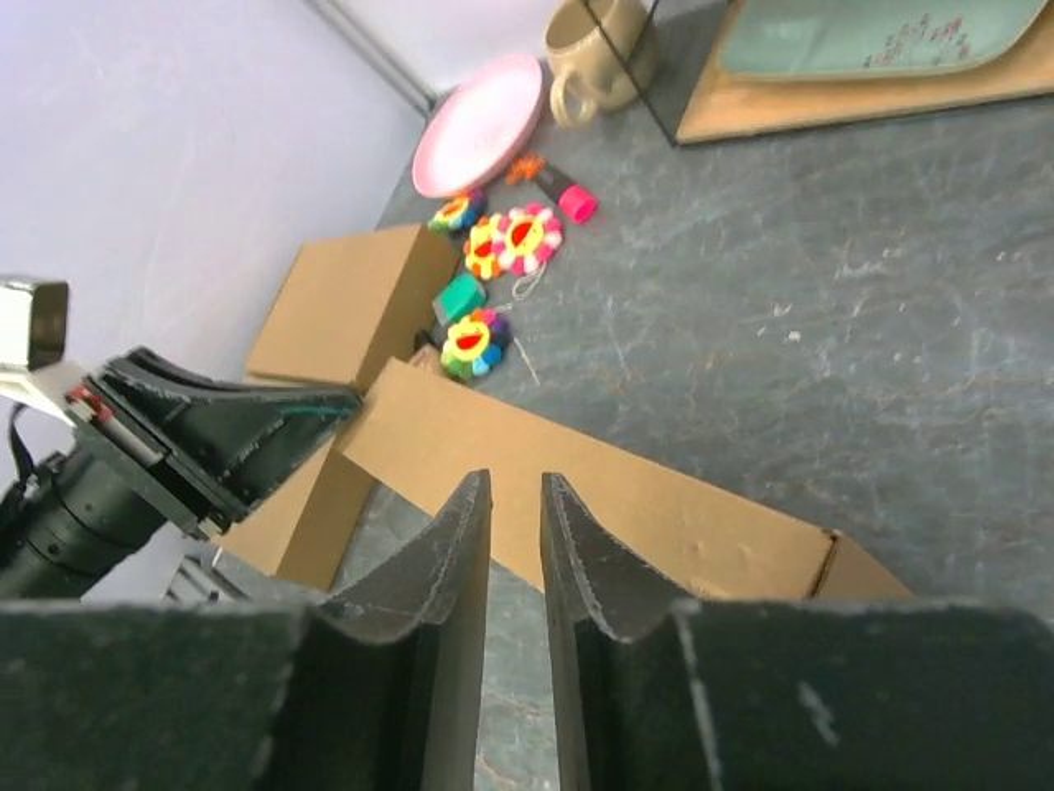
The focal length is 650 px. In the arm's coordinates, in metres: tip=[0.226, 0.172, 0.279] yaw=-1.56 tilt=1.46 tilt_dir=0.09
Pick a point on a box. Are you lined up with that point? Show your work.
Box: at (718, 542)
Where the gripper would land if lowered straight down: (837, 658)
Gap right in the image ≈ 0.016 m, ignoring height (the point only appears left of the landing spot because of the viewpoint)
Gap up in the image ≈ 0.006 m
Image right, in the arm's axes = (cos(yaw), sin(yaw)) = (cos(-1.56), sin(-1.56)) = (0.011, -1.000)
Image up, in the arm's axes = (-sin(yaw), cos(yaw)) = (1.000, 0.011)
Move = gap right × image right + gap up × image up = 0.016 × (0.011, -1.000) + 0.006 × (1.000, 0.011) = (0.006, -0.016) m
Target = tip + move = (0.226, 0.172) + (0.006, -0.016) = (0.232, 0.156) m
Distance to move = √(0.006² + (-0.016)²) = 0.017 m
Lined up (within 0.02 m)? 0.017 < 0.02, so yes
